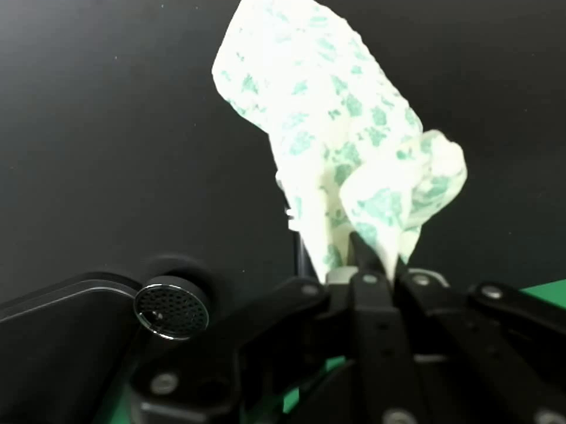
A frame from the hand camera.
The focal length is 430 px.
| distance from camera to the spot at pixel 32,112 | 427 millimetres. |
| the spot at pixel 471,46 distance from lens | 358 millimetres. |
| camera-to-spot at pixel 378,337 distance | 93 millimetres. |
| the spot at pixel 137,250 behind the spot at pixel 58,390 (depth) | 73 millimetres. |
